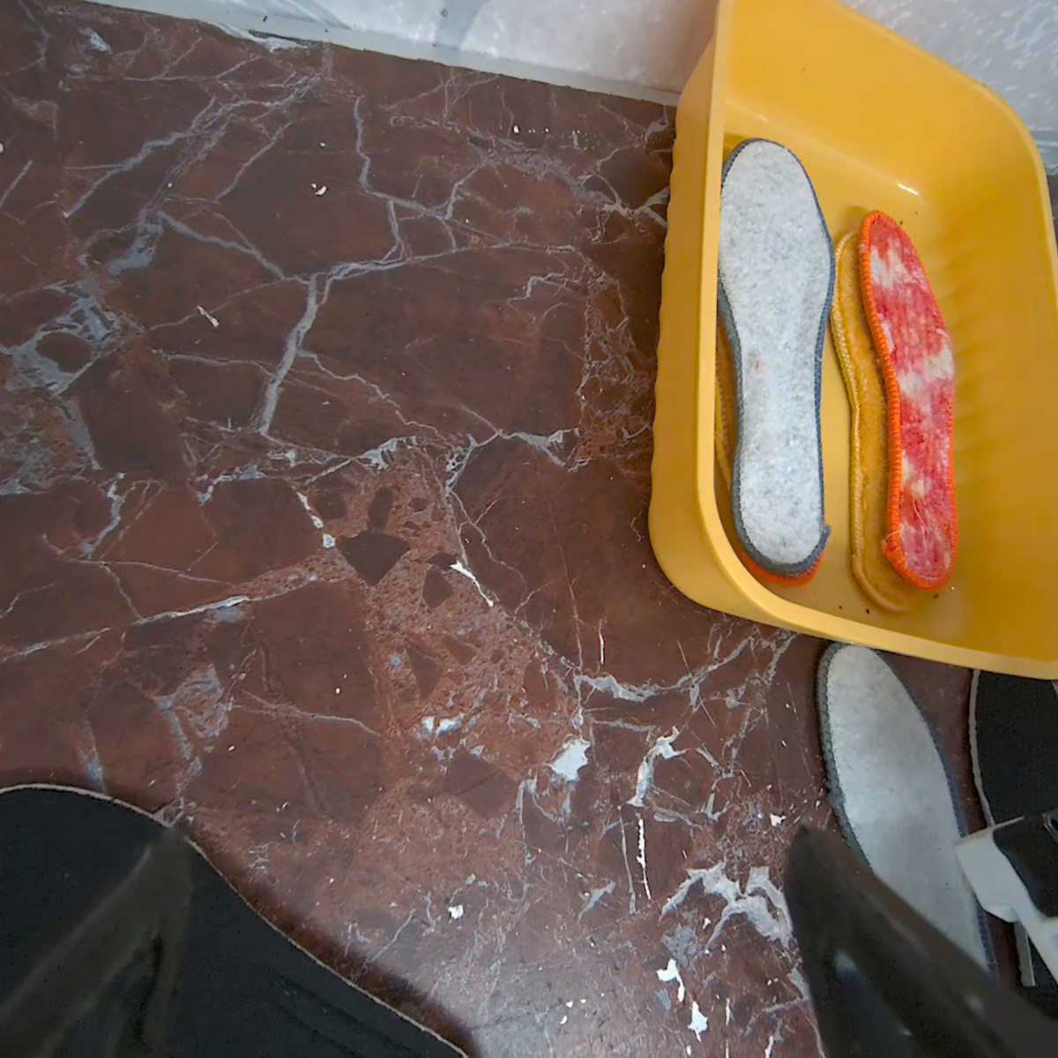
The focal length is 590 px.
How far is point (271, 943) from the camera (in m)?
0.224
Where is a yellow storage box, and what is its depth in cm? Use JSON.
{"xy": [885, 642], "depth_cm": 26.1}
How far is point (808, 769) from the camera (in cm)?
31.9
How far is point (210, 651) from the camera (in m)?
0.245
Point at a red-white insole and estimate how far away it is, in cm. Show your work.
Location: (911, 402)
Edges: (899, 223), (930, 590)
Apparent size = sqrt((930 - 899)^2 + (590 - 223)^2) = 368 px
Real size: about 24.3 cm
Distance = focal length * real size / apparent size = 590 * 24.3 / 368 = 39.0 cm
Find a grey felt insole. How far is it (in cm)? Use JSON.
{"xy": [776, 350], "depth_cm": 33.0}
